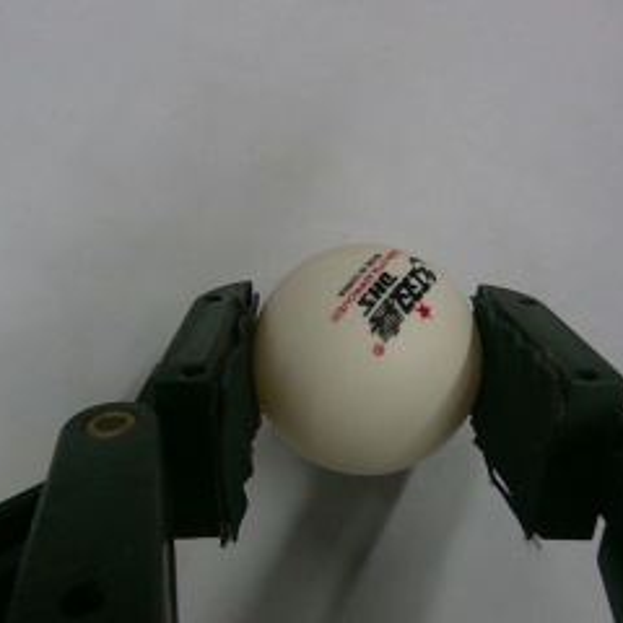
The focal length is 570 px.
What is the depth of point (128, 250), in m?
0.134
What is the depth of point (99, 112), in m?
0.144
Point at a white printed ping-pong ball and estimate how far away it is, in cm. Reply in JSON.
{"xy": [367, 338], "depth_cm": 7.4}
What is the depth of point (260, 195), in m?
0.139
